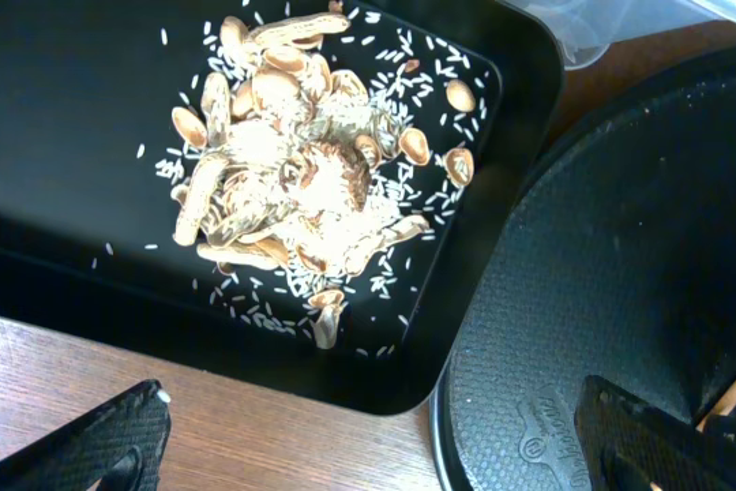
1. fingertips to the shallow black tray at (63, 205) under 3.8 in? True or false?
false
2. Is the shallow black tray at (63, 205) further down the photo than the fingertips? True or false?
false
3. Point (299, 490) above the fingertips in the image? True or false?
false
